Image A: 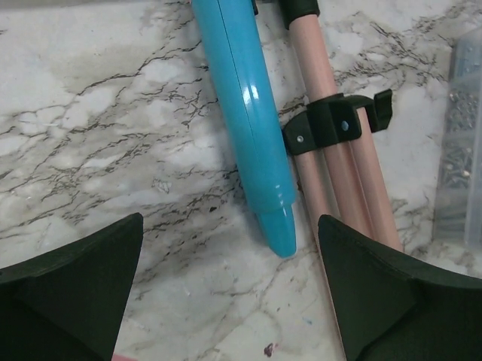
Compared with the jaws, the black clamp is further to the right in the image.
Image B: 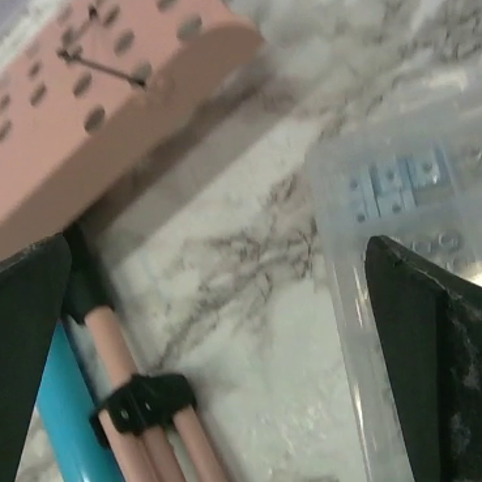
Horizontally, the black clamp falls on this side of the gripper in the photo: left
